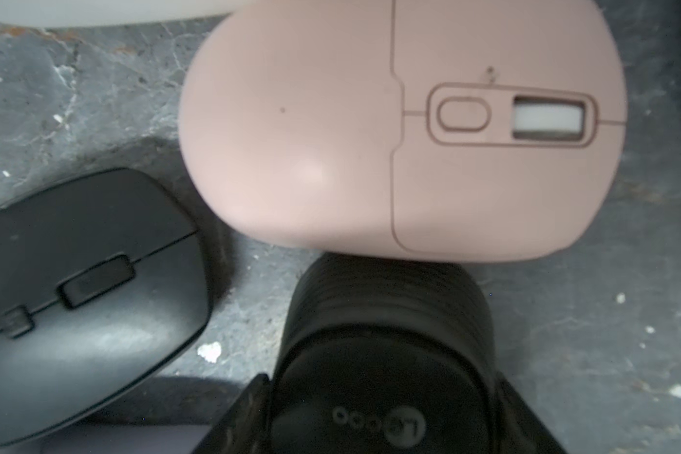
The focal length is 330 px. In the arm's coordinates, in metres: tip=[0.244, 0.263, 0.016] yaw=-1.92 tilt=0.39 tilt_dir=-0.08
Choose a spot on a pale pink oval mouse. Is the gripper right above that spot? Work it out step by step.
Pale pink oval mouse: at (404, 111)
Spot straight below the gripper: (384, 389)
Gap right in the picture ≈ 0.007 m
Gap up in the picture ≈ 0.069 m
Picture right, in the arm's axes = (cos(yaw), sin(yaw)) = (cos(-1.92), sin(-1.92)) = (-0.342, -0.940)
Picture up, in the arm's axes = (-sin(yaw), cos(yaw)) = (0.940, -0.342)
Move = gap right · picture right + gap up · picture up = 0.007 · (-0.342, -0.940) + 0.069 · (0.940, -0.342) = (0.062, -0.030) m
Goal = tip + move = (0.244, 0.263) + (0.062, -0.030) = (0.306, 0.233) m
Length of the move = √(0.062² + (-0.030)²) = 0.069 m
Lined up (within 0.02 m)? 0.069 ≥ 0.02, so no
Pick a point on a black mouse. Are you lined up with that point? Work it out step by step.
Black mouse: at (69, 300)
Spot straight below the gripper: (384, 389)
Gap right in the picture ≈ -0.078 m
Gap up in the picture ≈ 0.028 m
Picture right, in the arm's axes = (cos(yaw), sin(yaw)) = (cos(-1.92), sin(-1.92)) = (-0.342, -0.940)
Picture up, in the arm's axes = (-sin(yaw), cos(yaw)) = (0.940, -0.342)
Move = gap right · picture right + gap up · picture up = -0.078 · (-0.342, -0.940) + 0.028 · (0.940, -0.342) = (0.053, 0.064) m
Goal = tip + move = (0.244, 0.263) + (0.053, 0.064) = (0.297, 0.327) m
Length of the move = √(0.053² + 0.064²) = 0.083 m
Lined up (within 0.02 m)? 0.083 ≥ 0.02, so no
